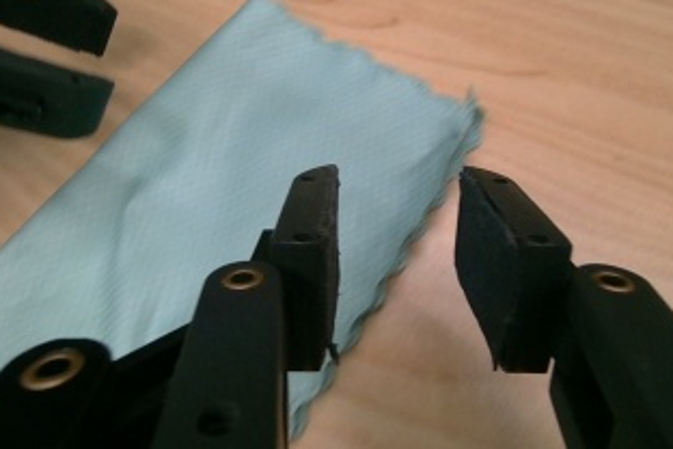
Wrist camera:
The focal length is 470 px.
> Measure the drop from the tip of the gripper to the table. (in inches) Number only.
1.5
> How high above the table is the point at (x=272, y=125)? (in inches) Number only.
0.0
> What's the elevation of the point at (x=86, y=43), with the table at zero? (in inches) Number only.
0.9
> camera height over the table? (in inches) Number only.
5.4
